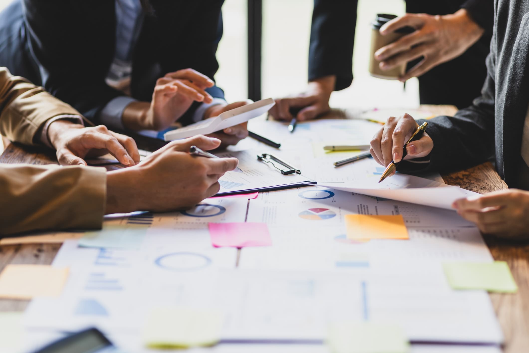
> will need to grip the paper coffee cup located at 383,42, how wide is it
I need it in cm.
8.0 cm
> how big is the green sticky note located at 182,327 lengthwise
I need it in cm.
7.8 cm
> Estimate the true distance between the clipboard located at 260,175 and the paper coffee cup located at 383,42. I need it in cm.
36.4 cm
